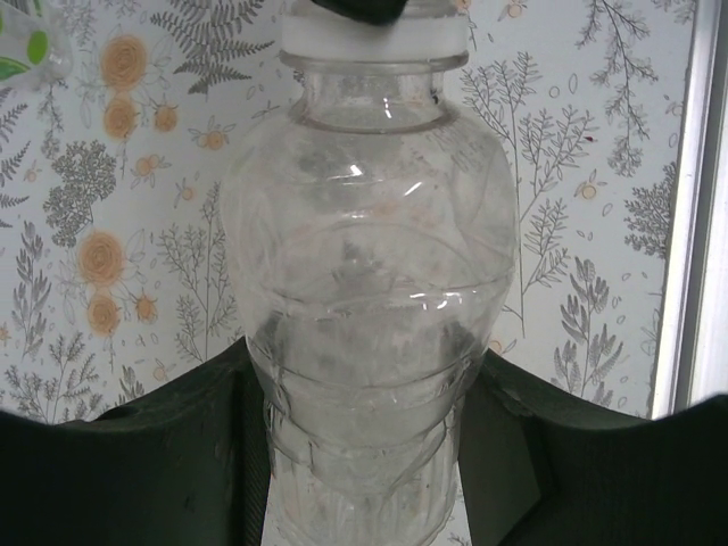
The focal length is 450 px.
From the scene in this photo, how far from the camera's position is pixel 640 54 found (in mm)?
251

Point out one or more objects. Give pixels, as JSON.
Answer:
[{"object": "colourless bottle", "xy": [364, 284]}]

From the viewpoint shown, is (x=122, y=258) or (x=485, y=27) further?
(x=122, y=258)

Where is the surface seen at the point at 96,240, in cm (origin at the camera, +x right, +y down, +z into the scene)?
(-20.0, -2.5, 33.5)

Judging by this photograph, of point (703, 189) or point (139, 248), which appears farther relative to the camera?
point (139, 248)

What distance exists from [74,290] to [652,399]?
1.319 ft

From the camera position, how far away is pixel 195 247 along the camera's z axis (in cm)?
31.7

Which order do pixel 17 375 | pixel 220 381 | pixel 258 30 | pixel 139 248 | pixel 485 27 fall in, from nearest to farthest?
pixel 220 381
pixel 485 27
pixel 258 30
pixel 139 248
pixel 17 375

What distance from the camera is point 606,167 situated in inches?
10.09

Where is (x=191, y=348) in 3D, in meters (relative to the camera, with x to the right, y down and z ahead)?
(-0.120, 0.054, 0.318)

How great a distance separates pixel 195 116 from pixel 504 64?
21.1cm

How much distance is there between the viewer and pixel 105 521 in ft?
0.182

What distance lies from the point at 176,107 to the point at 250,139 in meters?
0.064

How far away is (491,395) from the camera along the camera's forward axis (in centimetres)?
8.8

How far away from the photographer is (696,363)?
24.8 cm

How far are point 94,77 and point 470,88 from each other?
277mm

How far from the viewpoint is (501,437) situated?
0.081m

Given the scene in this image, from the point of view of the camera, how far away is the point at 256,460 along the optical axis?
112mm
